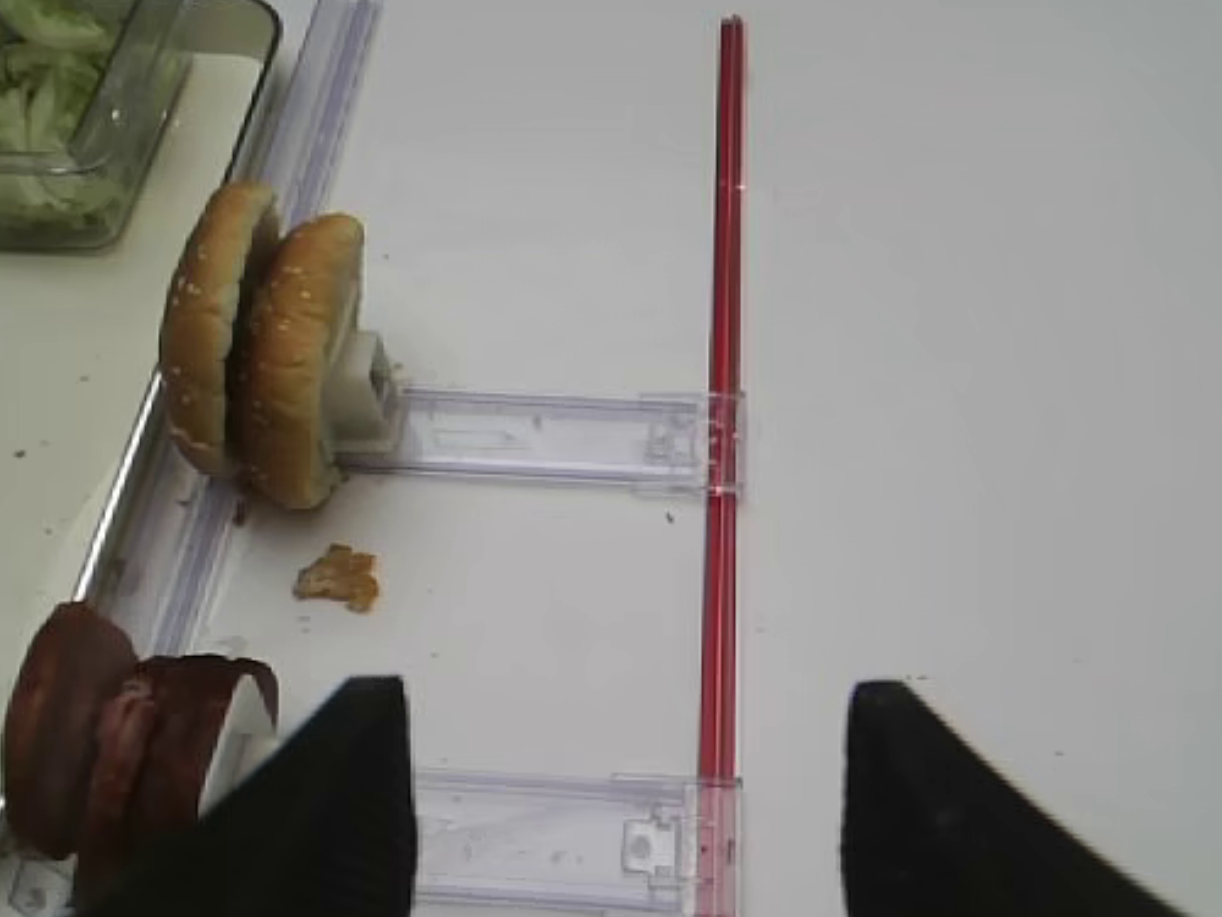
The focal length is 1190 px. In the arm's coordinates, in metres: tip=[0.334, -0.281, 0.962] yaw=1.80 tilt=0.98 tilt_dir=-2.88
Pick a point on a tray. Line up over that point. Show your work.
Tray: pixel (18, 358)
Spot straight below the gripper: below the image
Offset right in the image ≈ -0.221 m
Offset up in the image ≈ 0.221 m
Image right, in the arm's axes = (cos(yaw), sin(yaw)) = (cos(1.80), sin(1.80)) = (-0.227, 0.974)
Image up, in the arm's axes = (-sin(yaw), cos(yaw)) = (-0.974, -0.227)
Move = offset right · image right + offset up · image up = -0.221 · (-0.227, 0.974) + 0.221 · (-0.974, -0.227) = (-0.165, -0.265) m
Target = tip + move = (0.334, -0.281) + (-0.165, -0.265) = (0.169, -0.546) m
Length of the move = √((-0.165)² + (-0.265)²) = 0.312 m
Lined up already (within 0.02 m)? 0.312 ≥ 0.02, so no
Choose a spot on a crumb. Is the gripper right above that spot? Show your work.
Crumb: pixel (343, 575)
Spot straight below the gripper: below the image
Offset right in the image ≈ -0.096 m
Offset up in the image ≈ 0.136 m
Image right, in the arm's axes = (cos(yaw), sin(yaw)) = (cos(1.80), sin(1.80)) = (-0.227, 0.974)
Image up, in the arm's axes = (-sin(yaw), cos(yaw)) = (-0.974, -0.227)
Move = offset right · image right + offset up · image up = -0.096 · (-0.227, 0.974) + 0.136 · (-0.974, -0.227) = (-0.111, -0.124) m
Target = tip + move = (0.334, -0.281) + (-0.111, -0.124) = (0.223, -0.405) m
Length of the move = √((-0.111)² + (-0.124)²) = 0.166 m
Lined up (within 0.02 m)? 0.166 ≥ 0.02, so no
